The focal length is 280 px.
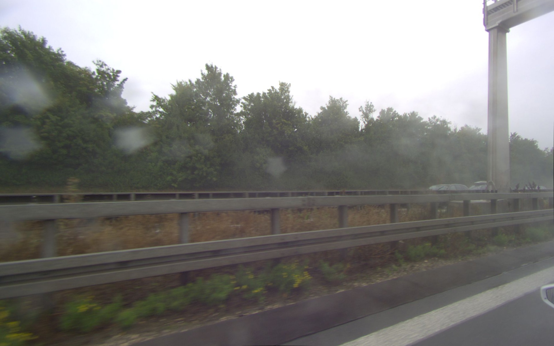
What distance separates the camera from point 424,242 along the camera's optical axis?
549 cm

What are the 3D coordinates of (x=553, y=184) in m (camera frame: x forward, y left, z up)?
(12.17, -11.77, -0.40)

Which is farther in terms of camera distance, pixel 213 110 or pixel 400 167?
pixel 400 167

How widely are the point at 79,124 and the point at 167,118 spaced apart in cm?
755

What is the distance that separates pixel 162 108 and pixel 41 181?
12.3 metres

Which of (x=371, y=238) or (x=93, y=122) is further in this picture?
(x=93, y=122)

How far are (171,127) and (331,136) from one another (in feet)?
67.7

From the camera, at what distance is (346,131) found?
38.6 metres

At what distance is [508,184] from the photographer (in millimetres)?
11244

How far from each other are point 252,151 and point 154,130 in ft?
34.1

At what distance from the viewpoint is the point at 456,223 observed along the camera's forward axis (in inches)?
238

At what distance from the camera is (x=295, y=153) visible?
117ft

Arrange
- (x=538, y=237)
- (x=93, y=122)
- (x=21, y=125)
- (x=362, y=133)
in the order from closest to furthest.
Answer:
(x=538, y=237) < (x=21, y=125) < (x=93, y=122) < (x=362, y=133)

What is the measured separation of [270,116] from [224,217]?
30.2 m

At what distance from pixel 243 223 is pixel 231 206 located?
4.71 ft

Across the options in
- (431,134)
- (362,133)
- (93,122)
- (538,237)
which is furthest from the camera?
(431,134)

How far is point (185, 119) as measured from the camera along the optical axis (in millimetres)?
31086

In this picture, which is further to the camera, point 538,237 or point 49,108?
point 49,108

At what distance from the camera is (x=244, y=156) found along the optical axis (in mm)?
30701

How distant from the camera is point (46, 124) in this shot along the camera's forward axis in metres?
21.0

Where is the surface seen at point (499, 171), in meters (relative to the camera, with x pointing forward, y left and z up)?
(10.77, -8.37, 0.11)

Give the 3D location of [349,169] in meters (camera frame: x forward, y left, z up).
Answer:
(38.27, -9.45, 0.74)

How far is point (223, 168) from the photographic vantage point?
2995 centimetres
